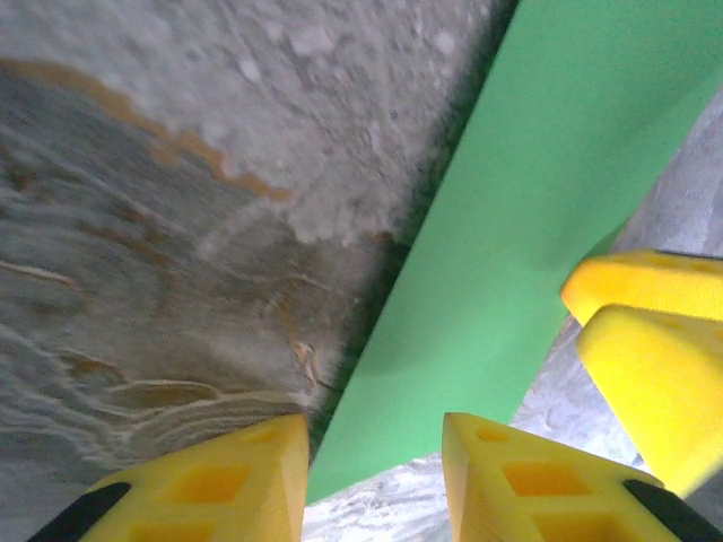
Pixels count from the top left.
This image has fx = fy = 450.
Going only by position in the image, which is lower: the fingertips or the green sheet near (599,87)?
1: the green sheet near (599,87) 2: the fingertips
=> 2
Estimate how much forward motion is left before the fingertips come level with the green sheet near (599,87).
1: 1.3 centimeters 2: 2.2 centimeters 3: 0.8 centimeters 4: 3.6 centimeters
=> 4
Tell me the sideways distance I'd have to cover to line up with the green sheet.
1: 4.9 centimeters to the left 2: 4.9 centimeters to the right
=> 2
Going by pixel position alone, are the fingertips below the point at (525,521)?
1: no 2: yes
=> 1
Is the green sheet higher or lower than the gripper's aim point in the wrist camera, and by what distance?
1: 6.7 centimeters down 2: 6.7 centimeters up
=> 2
